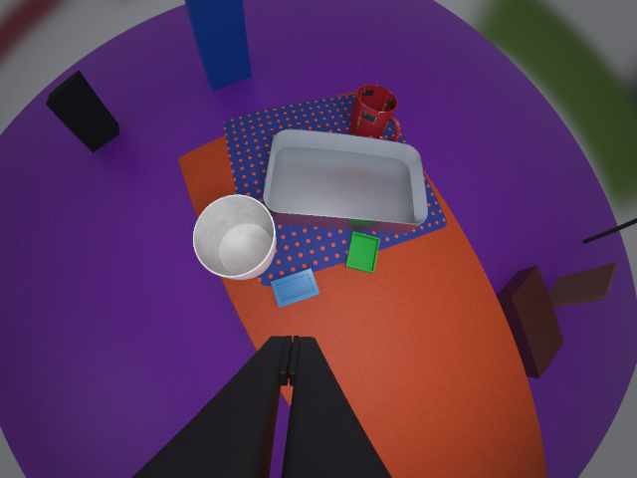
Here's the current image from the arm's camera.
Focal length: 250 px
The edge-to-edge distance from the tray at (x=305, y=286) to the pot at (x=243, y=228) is 2.1 cm.
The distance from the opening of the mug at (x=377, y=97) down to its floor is 11.5 cm.
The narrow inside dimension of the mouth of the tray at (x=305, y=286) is 3.3 cm.
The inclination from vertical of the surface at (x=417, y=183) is 0 degrees.
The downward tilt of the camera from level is 73 degrees.
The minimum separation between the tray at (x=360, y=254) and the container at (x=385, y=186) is 0.7 cm.
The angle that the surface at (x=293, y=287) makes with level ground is 0 degrees.
